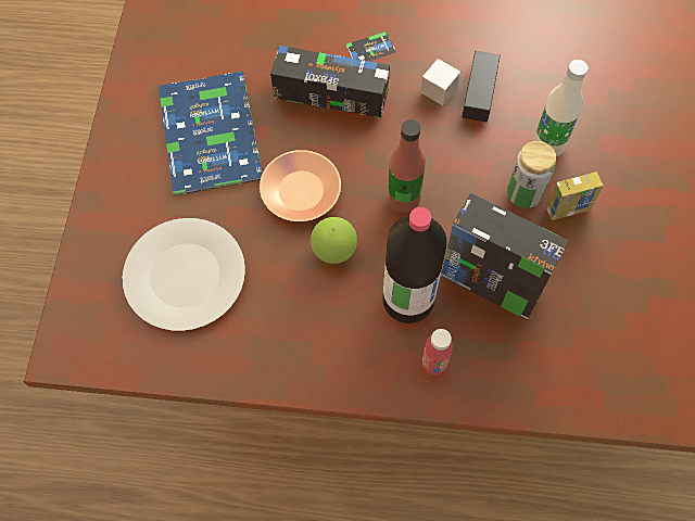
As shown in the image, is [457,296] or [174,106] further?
[174,106]

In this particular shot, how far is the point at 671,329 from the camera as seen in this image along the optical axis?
1.426 metres

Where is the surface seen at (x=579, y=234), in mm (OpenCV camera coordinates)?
(410, -45, 1500)

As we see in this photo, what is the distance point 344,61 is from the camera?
61.58 inches

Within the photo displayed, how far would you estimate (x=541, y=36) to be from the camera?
66.10 inches

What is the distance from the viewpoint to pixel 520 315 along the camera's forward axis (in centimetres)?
143.2

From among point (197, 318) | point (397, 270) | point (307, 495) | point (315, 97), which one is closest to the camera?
point (397, 270)

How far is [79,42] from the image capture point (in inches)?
98.21

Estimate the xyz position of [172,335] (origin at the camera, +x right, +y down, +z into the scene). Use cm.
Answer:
(-29.6, 12.7, 143.2)

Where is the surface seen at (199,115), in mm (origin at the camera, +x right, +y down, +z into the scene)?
(-280, -274, 1600)

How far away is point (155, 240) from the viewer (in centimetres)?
149.3

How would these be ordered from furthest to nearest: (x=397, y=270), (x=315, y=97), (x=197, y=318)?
(x=315, y=97), (x=197, y=318), (x=397, y=270)

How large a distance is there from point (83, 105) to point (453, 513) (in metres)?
1.496

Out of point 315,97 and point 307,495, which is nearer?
point 315,97

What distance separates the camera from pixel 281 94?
160.9cm

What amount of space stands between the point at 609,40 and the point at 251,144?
0.736 m

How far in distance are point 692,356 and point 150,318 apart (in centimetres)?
90.7

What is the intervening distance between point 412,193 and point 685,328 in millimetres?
513

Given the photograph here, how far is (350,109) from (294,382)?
0.536 meters

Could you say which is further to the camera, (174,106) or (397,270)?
(174,106)

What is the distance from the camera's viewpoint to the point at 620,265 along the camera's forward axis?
1.475 meters

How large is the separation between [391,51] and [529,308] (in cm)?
60.1

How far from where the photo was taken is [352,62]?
1.563 meters
